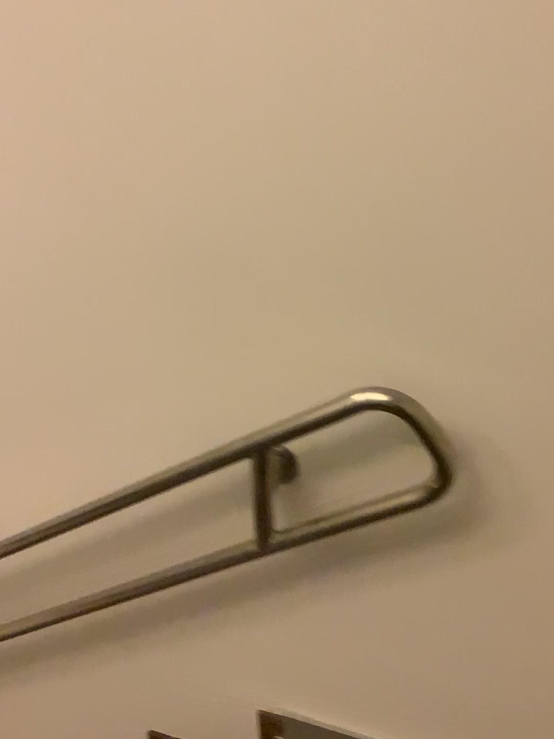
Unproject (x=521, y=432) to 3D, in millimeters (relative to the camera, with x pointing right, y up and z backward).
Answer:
(347, -90, -1148)

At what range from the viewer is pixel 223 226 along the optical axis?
1.16 meters

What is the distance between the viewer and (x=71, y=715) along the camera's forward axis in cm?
200

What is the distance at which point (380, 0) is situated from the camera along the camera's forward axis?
3.04ft

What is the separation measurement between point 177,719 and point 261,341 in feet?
3.38

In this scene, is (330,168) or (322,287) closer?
(330,168)

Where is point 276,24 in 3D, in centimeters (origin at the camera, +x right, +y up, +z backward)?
(0, 43, -99)

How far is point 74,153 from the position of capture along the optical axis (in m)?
1.20

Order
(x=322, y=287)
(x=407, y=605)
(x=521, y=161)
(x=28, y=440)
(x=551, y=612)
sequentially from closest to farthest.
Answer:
(x=521, y=161) → (x=322, y=287) → (x=551, y=612) → (x=407, y=605) → (x=28, y=440)

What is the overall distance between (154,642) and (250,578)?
1.15ft

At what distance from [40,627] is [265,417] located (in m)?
0.89

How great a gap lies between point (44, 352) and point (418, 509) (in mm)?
688

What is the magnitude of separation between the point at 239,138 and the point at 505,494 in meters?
0.64

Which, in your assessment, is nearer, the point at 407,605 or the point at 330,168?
the point at 330,168

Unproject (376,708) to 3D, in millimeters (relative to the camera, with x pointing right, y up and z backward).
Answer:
(189, -641, -1571)

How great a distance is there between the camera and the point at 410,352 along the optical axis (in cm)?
115

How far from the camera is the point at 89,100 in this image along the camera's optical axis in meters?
1.14

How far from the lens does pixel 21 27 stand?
3.69 ft

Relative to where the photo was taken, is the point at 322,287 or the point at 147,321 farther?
the point at 147,321

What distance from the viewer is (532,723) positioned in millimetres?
1427

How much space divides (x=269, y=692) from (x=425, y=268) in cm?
101

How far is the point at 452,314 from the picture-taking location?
1.10 m

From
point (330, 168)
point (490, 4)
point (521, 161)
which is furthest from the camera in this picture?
point (330, 168)
